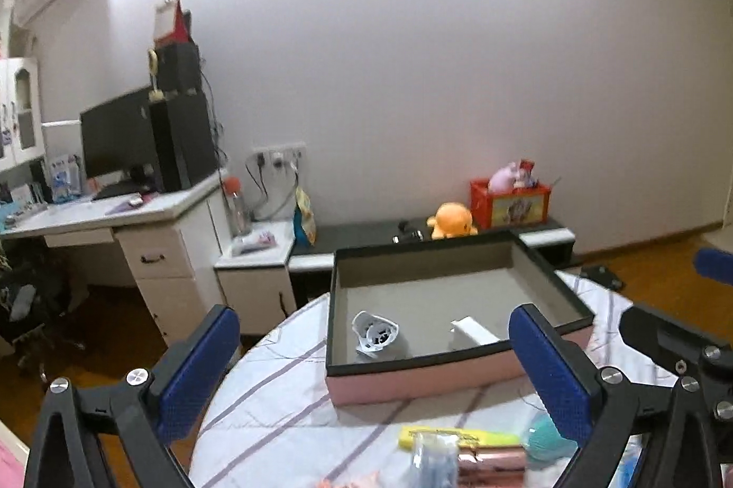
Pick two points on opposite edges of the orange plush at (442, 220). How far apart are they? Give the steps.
True size ≈ 19.0 cm
Edge pixels: (426, 222), (472, 217)
Apparent size = sqrt((472 - 426)^2 + (222 - 217)^2) = 46 px
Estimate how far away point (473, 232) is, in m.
1.262
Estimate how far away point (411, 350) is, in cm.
34.1
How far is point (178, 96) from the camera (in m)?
1.021
